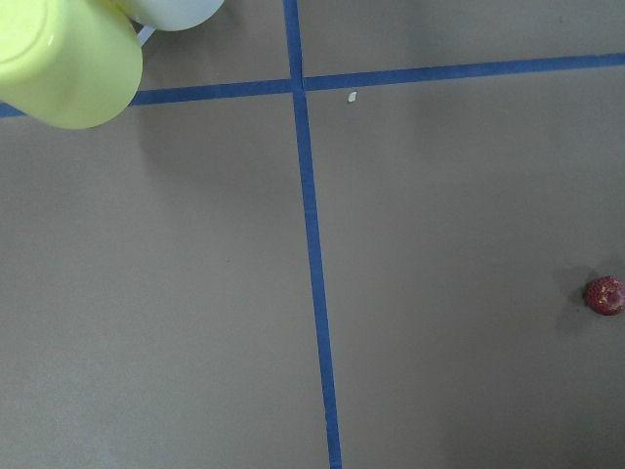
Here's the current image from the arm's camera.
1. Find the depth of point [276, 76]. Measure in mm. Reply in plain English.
Point [276, 76] has a depth from the camera of 334 mm.
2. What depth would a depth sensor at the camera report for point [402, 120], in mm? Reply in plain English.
The picture puts point [402, 120] at a depth of 345 mm.
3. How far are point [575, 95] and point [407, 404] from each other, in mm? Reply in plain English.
The direct distance between point [575, 95] and point [407, 404] works out to 280 mm.
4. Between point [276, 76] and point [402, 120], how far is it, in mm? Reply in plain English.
The distance of point [402, 120] from point [276, 76] is about 100 mm.
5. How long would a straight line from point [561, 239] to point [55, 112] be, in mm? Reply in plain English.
The Euclidean distance from point [561, 239] to point [55, 112] measures 363 mm.
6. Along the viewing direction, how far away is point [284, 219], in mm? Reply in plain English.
The range from the camera to point [284, 219] is 346 mm.
